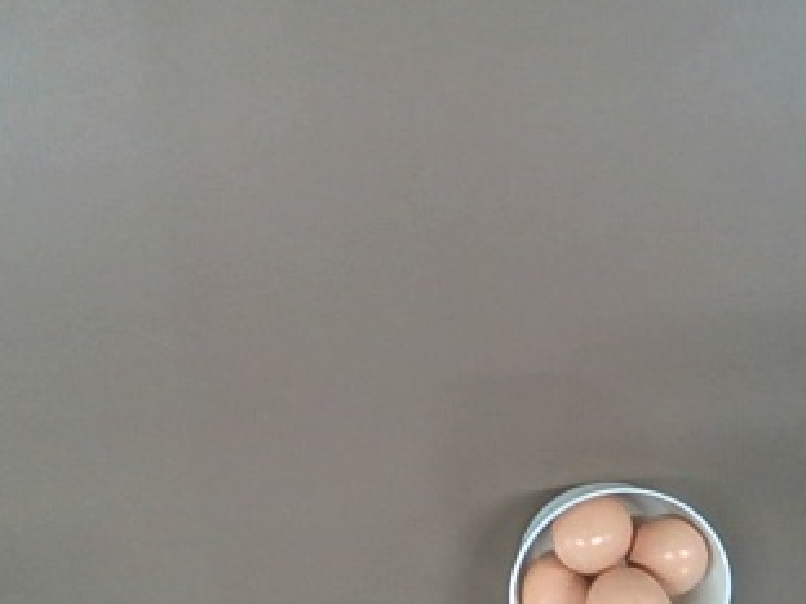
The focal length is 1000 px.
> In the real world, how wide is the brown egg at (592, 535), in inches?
The brown egg at (592, 535): about 1.7 inches.
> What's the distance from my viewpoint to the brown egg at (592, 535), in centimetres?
52.1 centimetres or so.
